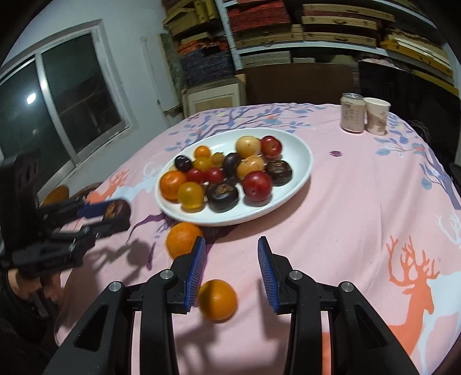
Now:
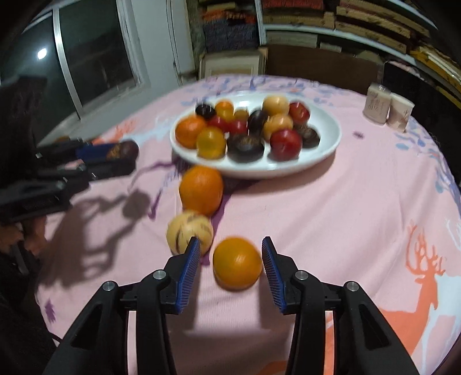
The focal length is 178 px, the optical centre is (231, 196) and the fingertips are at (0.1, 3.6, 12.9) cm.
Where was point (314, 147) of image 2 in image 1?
[288, 180]
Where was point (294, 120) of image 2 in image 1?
[266, 156]
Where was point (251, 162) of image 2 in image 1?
[229, 209]
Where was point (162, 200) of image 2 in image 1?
[155, 252]
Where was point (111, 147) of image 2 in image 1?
[107, 205]
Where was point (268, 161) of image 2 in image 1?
[244, 205]
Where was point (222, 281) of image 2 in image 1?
[206, 318]
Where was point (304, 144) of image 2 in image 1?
[275, 181]
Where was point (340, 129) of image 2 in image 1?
[312, 155]
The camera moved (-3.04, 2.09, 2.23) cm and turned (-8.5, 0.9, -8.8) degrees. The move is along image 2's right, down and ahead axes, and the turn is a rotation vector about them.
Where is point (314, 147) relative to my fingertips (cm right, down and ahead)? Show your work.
Same point in image 1: (288, 180)
Lens distortion: too large to triangulate
Depth by eye: about 21.4 cm
Right of the camera: about 11.2 cm
Down from the camera: about -6.6 cm
From the fingertips = (right, down, depth) - fingertips = (11.2, -6.6, 21.4) - (0.1, 3.6, 12.9) = (11.1, -10.2, 8.5) cm
Would the fingertips close on that exact spot? no
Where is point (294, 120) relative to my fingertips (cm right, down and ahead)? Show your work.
Same point in image 1: (266, 156)
Lens distortion: too large to triangulate
Depth by eye: about 24.6 cm
Right of the camera: about 9.7 cm
Down from the camera: about -11.9 cm
From the fingertips = (right, down, depth) - fingertips = (9.7, -11.9, 24.6) - (0.1, 3.6, 12.9) = (9.6, -15.5, 11.7) cm
Would the fingertips close on that exact spot? no
